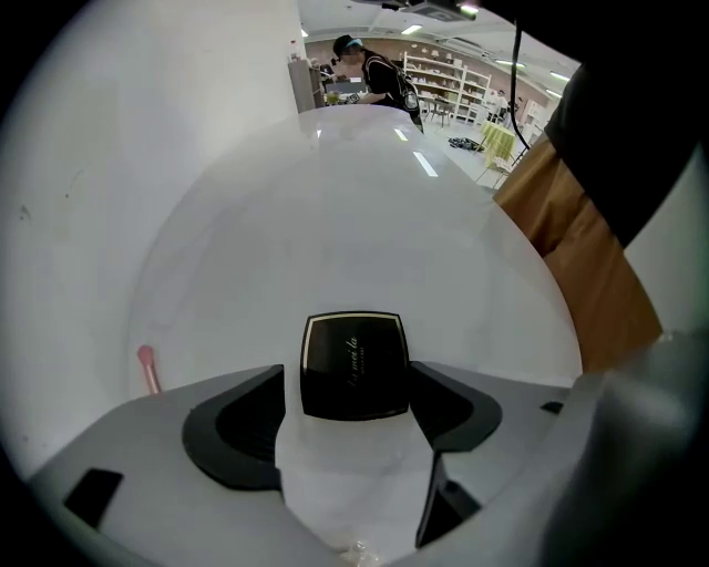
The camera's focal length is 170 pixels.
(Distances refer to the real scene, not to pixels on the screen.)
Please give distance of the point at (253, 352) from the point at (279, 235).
That's roughly 121 mm.
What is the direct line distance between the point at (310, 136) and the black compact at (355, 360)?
Close to 447 mm.
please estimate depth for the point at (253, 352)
About 120 mm.
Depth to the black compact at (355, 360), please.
Its depth is about 91 mm.
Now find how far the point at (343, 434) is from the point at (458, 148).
About 3122 mm apart.
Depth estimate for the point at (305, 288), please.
It's 142 mm away.
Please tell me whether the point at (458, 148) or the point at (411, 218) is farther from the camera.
The point at (458, 148) is the more distant one.
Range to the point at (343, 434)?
It's 93 mm away.
